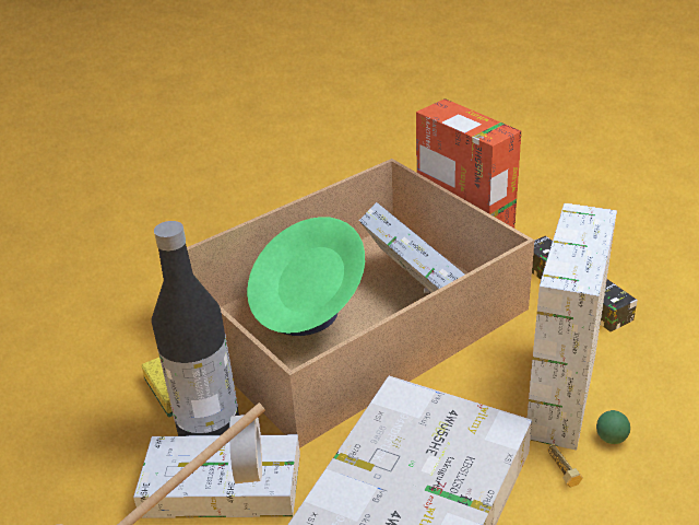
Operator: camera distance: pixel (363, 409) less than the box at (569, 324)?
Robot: No.
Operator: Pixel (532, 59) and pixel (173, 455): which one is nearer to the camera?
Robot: Pixel (173, 455).
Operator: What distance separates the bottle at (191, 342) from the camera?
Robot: 973 mm.
